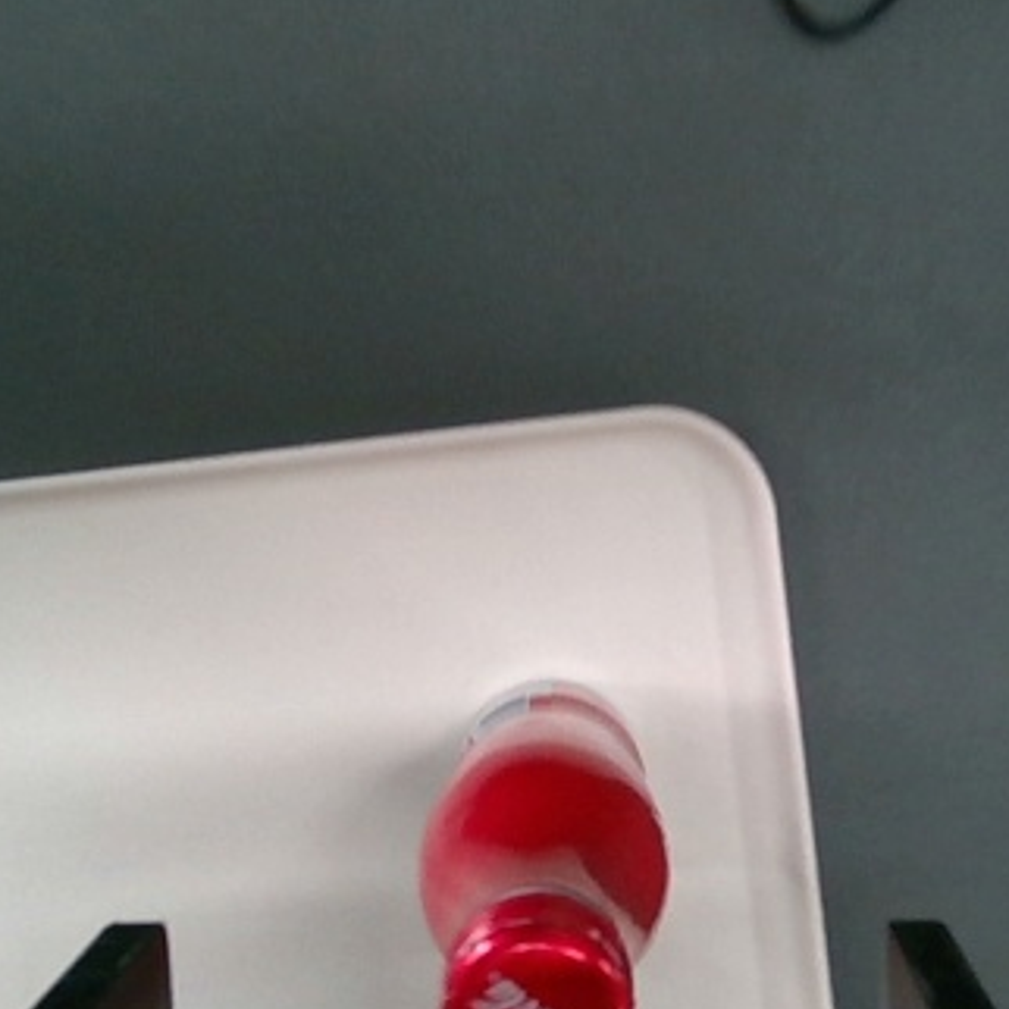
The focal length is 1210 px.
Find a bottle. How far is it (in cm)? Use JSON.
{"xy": [546, 847], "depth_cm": 22.6}
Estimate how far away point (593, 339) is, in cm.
33.6
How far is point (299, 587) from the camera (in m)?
0.333
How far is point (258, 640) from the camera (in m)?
0.333
